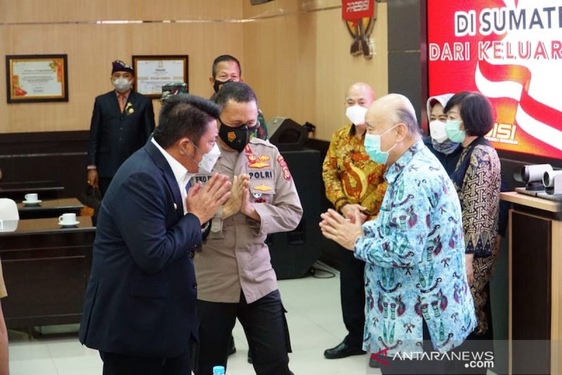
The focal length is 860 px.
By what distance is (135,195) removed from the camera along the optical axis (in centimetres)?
277

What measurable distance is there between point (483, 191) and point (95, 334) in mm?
2011

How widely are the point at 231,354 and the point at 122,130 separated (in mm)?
3217

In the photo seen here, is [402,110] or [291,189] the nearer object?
[402,110]

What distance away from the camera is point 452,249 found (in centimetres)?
299

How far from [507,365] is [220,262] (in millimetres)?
1910

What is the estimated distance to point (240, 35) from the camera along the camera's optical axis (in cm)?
1041

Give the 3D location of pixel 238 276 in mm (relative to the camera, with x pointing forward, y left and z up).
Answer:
(3531, 177, -368)

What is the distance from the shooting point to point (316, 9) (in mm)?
7734

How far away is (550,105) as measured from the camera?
4.29 metres

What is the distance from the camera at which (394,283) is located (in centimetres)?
302

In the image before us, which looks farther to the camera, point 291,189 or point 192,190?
point 291,189

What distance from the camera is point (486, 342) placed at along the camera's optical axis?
160 inches

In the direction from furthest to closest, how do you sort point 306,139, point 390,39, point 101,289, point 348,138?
1. point 306,139
2. point 390,39
3. point 348,138
4. point 101,289

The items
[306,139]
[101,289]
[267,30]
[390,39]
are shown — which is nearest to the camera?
[101,289]

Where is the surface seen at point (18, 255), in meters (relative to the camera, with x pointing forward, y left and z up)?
(5.59, 1.72, -0.44)

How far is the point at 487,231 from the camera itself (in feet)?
13.3

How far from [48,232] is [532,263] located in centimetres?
315

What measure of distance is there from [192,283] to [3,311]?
116 inches

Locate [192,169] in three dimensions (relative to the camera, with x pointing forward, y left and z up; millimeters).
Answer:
(2961, 306, 62)

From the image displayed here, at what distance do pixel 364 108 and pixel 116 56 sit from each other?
5.72 m

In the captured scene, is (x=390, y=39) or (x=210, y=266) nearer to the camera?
(x=210, y=266)

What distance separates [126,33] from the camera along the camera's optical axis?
10.1m
